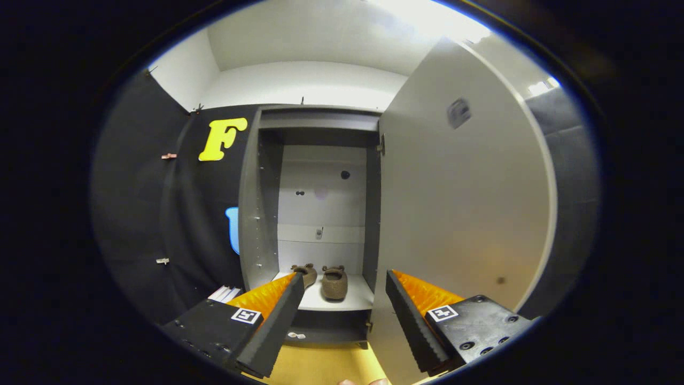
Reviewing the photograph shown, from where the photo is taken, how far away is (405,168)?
0.30 metres

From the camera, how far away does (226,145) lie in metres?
0.69

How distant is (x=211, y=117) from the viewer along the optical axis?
0.68 metres

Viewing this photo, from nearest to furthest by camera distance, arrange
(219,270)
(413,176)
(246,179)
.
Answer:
(413,176)
(246,179)
(219,270)

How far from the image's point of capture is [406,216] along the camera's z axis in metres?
0.29

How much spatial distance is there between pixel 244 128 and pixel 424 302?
3.215 feet

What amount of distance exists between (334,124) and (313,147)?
0.28 metres

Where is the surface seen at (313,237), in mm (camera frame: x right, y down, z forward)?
(-129, 169, 656)

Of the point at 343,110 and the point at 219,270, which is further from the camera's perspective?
the point at 219,270

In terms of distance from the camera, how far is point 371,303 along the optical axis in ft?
1.27

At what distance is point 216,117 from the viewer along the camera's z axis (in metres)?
0.69

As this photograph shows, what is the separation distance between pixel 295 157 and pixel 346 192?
26.5 centimetres

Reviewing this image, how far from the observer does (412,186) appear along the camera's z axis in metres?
0.27

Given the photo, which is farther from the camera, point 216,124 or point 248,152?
point 216,124

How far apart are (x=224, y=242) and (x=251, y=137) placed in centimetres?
56.9

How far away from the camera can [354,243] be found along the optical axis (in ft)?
2.22

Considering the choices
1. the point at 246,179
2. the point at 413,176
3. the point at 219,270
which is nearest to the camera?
the point at 413,176

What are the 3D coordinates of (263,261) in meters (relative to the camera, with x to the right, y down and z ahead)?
(-0.256, 0.217, 0.464)

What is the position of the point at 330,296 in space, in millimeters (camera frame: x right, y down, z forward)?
(-43, 296, 400)

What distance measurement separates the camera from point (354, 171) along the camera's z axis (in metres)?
0.70

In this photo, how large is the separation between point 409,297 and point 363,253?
607 mm

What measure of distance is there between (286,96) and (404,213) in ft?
3.54

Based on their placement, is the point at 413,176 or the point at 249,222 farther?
the point at 249,222
